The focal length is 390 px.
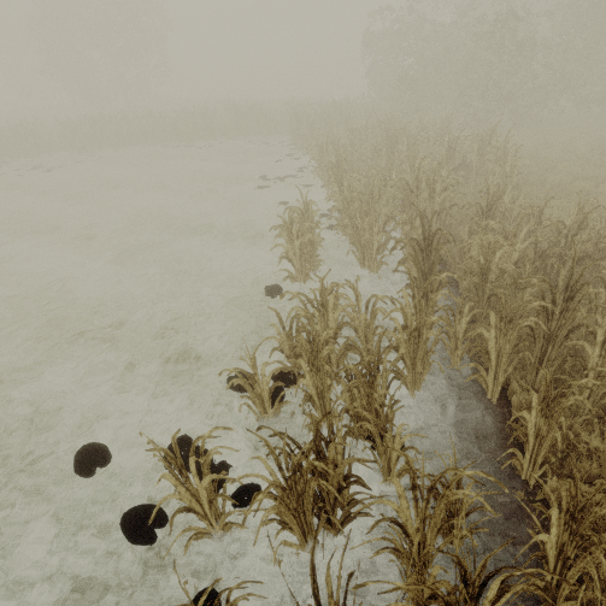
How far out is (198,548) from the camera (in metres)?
4.16

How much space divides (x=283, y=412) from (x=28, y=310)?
7059 mm

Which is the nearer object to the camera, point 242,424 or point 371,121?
point 242,424

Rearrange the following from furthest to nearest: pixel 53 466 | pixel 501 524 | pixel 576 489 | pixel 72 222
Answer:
pixel 72 222 → pixel 53 466 → pixel 501 524 → pixel 576 489

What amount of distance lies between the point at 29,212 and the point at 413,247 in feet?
50.0

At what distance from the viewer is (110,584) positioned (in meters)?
4.02

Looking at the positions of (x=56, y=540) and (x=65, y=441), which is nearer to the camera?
(x=56, y=540)

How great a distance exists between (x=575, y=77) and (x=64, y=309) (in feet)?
74.2

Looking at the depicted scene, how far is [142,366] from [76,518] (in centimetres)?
273

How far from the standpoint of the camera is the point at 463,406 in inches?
201

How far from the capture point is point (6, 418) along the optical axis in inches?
244

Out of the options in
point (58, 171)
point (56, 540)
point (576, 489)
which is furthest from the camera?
point (58, 171)

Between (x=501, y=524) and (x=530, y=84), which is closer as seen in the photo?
(x=501, y=524)

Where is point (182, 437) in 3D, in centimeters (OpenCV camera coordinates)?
(-153, 172, 493)

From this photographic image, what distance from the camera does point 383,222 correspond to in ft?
28.1

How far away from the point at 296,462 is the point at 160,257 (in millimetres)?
9027

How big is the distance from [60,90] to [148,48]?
27.6 metres

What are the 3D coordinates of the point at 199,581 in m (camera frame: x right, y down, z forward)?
(-1.04, 2.80, 3.88)

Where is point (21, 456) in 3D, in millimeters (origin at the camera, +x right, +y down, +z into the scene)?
(-3997, 2175, 5547)

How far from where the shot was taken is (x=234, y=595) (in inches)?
146

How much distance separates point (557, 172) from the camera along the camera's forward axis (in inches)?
462

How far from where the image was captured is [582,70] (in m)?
18.2

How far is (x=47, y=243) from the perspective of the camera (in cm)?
1223
